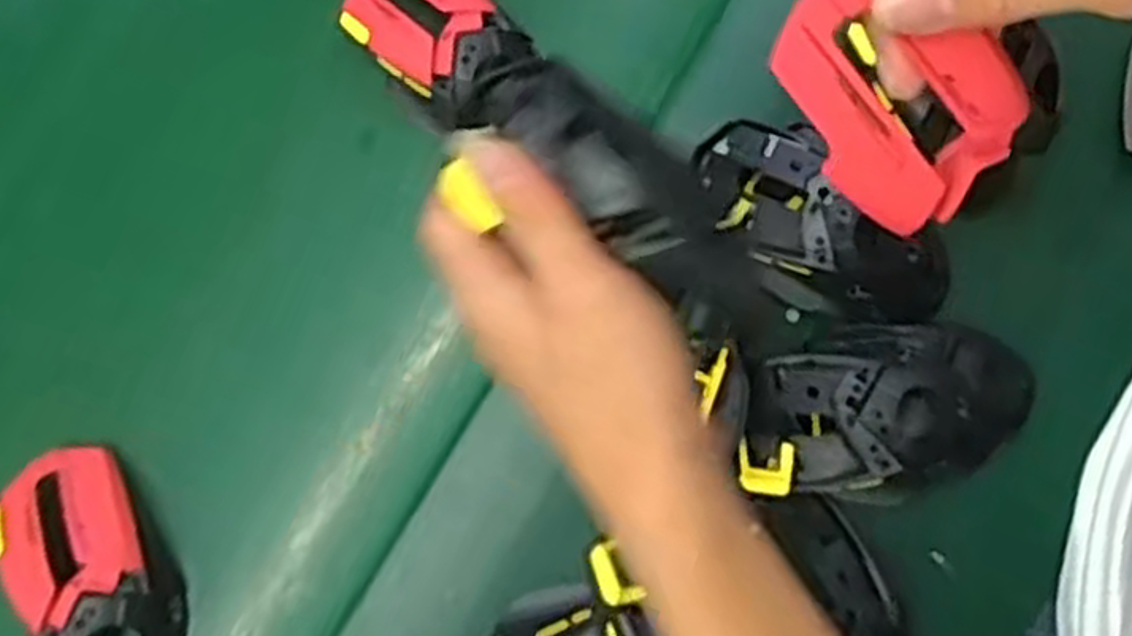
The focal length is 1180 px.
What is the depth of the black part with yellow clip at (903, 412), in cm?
56.9
